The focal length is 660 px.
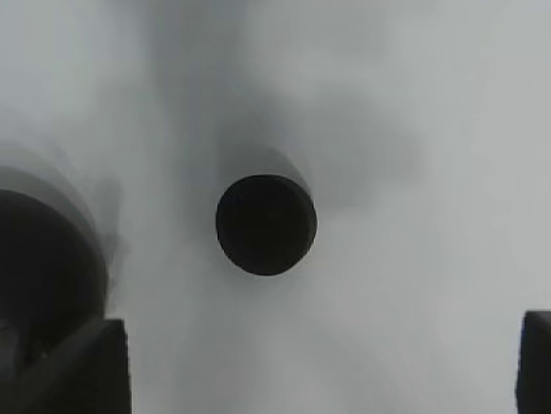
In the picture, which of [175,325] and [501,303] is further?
[501,303]

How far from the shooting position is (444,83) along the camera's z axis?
0.311 metres

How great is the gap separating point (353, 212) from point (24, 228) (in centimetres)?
15.7

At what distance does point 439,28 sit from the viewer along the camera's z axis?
309 millimetres

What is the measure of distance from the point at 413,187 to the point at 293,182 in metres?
0.059

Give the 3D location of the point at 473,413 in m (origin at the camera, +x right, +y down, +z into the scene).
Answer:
(0.033, 0.034, 0.108)

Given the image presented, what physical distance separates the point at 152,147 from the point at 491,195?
181 millimetres

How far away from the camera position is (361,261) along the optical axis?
33.5 cm

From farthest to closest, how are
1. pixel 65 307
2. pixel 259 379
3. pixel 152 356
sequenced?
pixel 259 379
pixel 65 307
pixel 152 356

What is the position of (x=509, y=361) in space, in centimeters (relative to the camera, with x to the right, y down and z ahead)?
(3.4, 2.2, 9.5)

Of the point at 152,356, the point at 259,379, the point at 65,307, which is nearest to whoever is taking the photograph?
the point at 152,356

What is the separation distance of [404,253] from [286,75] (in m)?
0.108

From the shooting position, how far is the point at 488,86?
0.998 ft

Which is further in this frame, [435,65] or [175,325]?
[435,65]

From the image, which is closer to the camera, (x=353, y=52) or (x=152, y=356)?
(x=152, y=356)

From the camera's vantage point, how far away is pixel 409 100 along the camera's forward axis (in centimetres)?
31.7

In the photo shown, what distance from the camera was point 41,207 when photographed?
33.2cm

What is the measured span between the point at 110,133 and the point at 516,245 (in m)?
0.221

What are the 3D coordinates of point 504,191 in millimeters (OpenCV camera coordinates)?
(108, -7, 307)

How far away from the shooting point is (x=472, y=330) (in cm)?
10.6

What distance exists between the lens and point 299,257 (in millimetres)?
322

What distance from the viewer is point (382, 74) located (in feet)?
1.051
